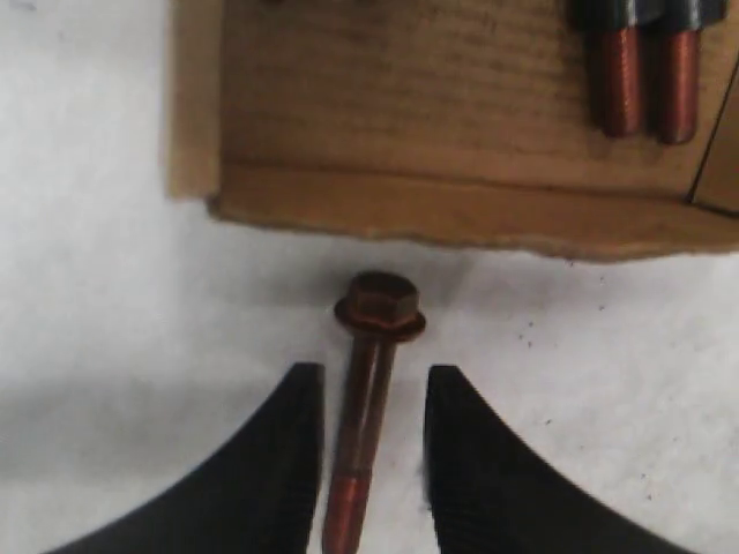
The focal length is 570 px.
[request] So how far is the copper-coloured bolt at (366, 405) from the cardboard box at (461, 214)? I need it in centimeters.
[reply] 5.4 centimeters
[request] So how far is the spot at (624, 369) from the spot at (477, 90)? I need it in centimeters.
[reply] 10.2 centimeters
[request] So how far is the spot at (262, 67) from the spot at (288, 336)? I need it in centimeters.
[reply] 5.8 centimeters
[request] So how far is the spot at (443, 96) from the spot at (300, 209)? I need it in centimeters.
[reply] 5.4 centimeters
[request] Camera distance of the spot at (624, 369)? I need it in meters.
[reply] 0.176 meters
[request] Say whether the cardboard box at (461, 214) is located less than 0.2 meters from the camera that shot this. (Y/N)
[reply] Y
